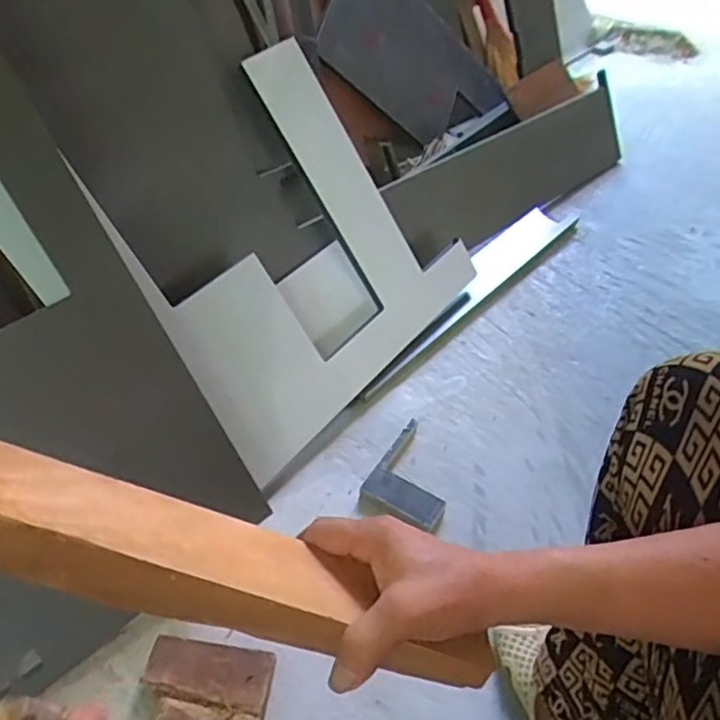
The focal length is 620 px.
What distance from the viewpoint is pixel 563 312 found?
3.396 ft

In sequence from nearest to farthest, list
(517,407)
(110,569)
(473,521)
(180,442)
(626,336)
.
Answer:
1. (110,569)
2. (180,442)
3. (473,521)
4. (517,407)
5. (626,336)

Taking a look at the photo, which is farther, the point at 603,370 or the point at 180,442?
the point at 603,370

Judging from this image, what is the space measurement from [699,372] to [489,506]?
1.282 feet

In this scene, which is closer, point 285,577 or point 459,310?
point 285,577

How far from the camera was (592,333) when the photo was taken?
1000 mm

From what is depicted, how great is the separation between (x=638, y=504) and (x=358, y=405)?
1.612 ft

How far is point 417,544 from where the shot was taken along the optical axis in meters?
0.358

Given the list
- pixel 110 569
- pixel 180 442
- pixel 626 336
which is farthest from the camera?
pixel 626 336

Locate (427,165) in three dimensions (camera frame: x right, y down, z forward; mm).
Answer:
(126, -364, 1159)

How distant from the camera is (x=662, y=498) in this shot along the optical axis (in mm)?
404

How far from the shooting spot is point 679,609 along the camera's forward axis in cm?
32.2

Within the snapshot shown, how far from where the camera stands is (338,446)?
827 mm

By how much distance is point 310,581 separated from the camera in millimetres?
354

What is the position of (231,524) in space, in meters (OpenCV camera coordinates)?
(-0.075, 0.096, 0.363)

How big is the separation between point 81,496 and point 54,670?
43.7 centimetres

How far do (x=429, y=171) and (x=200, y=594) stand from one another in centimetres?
98.9

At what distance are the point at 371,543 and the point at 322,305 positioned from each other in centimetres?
56.4

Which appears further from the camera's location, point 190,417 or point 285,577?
point 190,417

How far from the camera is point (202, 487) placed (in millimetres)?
688

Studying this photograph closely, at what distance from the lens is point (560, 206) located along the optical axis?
1.232 meters

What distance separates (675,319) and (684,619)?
80.3cm

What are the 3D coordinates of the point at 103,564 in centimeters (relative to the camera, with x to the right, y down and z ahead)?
(-13.1, 10.4, 31.6)
